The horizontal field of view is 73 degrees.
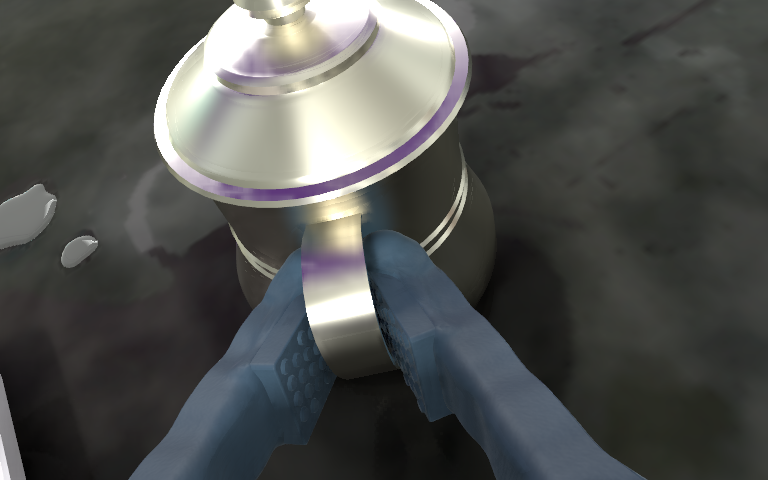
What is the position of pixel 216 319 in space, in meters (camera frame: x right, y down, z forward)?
(-0.066, 0.031, 0.206)

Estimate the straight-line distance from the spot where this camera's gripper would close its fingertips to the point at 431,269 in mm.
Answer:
27

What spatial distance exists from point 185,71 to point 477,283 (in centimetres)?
10.2

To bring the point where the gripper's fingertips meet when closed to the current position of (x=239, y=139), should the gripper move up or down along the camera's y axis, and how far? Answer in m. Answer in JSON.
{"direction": "up", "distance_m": 0.033}

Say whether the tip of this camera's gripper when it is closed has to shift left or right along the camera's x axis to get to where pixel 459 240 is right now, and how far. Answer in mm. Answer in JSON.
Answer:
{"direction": "right", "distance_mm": 29}

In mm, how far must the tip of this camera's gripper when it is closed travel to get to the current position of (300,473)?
79

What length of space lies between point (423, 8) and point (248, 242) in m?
0.076

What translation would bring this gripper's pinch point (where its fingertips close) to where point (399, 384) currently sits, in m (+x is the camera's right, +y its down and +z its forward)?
(0.012, 0.039, 0.046)

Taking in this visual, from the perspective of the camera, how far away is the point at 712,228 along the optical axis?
19.0 centimetres

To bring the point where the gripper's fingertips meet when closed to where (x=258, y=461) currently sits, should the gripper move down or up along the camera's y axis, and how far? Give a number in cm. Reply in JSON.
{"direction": "down", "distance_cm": 3.0}

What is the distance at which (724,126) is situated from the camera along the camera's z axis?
0.211m

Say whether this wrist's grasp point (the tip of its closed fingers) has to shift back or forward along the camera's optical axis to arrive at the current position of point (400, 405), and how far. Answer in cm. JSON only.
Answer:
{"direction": "forward", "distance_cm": 4.3}

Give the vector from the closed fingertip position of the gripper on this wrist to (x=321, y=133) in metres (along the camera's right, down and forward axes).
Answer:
(-0.006, -0.034, -0.027)

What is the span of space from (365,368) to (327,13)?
0.260ft

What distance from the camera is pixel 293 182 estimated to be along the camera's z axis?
10.8 centimetres

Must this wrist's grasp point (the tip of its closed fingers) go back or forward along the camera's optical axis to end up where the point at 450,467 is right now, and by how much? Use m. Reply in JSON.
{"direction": "forward", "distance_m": 0.031}

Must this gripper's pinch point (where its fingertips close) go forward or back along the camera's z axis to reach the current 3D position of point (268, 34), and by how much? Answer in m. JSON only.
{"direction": "back", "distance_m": 0.021}

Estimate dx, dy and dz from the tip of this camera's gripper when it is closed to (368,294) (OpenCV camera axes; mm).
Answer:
(4, -1, -34)

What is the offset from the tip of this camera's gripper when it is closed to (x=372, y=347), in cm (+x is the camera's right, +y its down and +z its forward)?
(0.4, 1.1, -2.8)

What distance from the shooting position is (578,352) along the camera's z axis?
0.177 m
